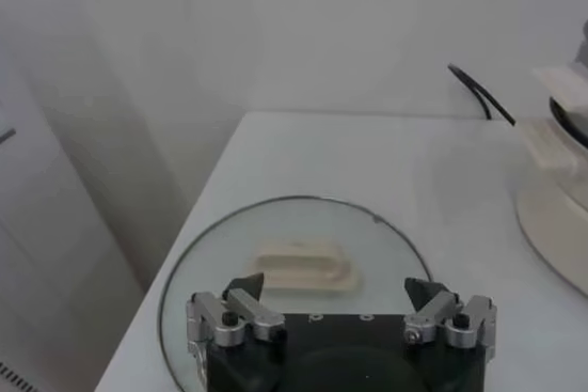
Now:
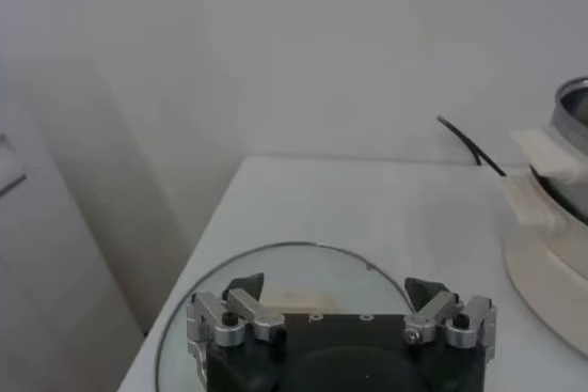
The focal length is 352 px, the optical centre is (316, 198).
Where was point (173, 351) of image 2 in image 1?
[175, 302]
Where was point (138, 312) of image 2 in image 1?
[139, 276]
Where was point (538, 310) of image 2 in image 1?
[552, 260]
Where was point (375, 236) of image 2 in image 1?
[381, 189]
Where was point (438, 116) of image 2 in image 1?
[449, 65]
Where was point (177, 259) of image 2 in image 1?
[177, 221]
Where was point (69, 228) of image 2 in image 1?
[64, 186]
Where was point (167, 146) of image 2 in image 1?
[162, 102]
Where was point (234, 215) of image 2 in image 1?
[234, 169]
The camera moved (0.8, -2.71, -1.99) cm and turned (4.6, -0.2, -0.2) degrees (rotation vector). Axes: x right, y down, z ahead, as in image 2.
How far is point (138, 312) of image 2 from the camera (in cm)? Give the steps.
Match in image 1: (139, 276)
Lens distortion: small
With the camera's turn undone = (139, 276) rotated by (-4.6, 0.2, 0.2) degrees = (136, 305)
Parallax in y = 305 - 312 = -7 px, too small to triangulate
Estimated depth ≈ 103.2 cm
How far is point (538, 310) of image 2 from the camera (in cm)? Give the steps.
Match in image 1: (552, 260)
Lens distortion: small
With the camera's turn undone = (552, 260) rotated by (-4.6, 0.2, 0.2) degrees = (558, 291)
Parallax in x = 558 - 538 = 20 px
Pixels from centre = 558 - 316 = 242 px
Depth = (focal length * move right - pixels from centre * move ahead) / parallax = (352 * 0.8 - 242 * (-1.99)) / 20 = (281.6 - (-481.58)) / 20 = 763.18 / 20 = 38.2 cm
